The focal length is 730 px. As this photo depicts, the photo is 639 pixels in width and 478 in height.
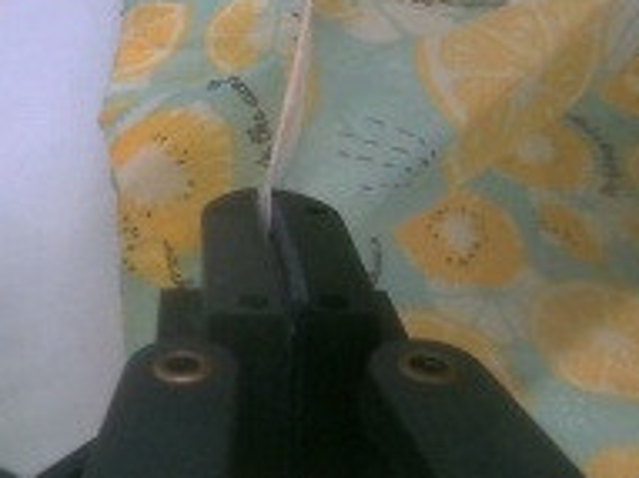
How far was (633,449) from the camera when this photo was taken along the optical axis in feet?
0.709

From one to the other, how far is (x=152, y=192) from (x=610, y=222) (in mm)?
164

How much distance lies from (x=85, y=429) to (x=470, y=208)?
0.144m

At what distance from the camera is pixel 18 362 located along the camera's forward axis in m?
0.204

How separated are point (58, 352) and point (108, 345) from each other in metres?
0.015

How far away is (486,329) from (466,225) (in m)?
0.037

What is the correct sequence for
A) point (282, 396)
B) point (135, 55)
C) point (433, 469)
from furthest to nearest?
point (135, 55), point (282, 396), point (433, 469)

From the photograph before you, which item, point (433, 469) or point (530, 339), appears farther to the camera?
point (530, 339)

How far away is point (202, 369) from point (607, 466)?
170 millimetres

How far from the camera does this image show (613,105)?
30.8 cm

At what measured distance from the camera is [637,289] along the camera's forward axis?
0.256 meters

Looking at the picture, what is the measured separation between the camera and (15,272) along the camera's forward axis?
22.5cm

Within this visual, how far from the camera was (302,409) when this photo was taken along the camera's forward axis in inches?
3.30

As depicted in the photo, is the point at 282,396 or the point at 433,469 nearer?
the point at 433,469

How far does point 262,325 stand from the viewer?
8.2 centimetres

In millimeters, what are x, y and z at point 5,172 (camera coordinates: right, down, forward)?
(-116, -25, 253)

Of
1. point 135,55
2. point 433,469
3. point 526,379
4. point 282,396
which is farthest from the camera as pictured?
point 135,55

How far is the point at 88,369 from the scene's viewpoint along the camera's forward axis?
0.207 metres

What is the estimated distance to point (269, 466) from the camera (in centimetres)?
8.3

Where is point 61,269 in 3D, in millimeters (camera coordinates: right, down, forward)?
(-84, 10, 229)

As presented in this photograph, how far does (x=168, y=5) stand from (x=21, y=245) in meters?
0.111

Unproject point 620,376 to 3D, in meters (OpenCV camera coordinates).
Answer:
(0.086, 0.040, 0.232)

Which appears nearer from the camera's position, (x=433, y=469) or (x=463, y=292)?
(x=433, y=469)
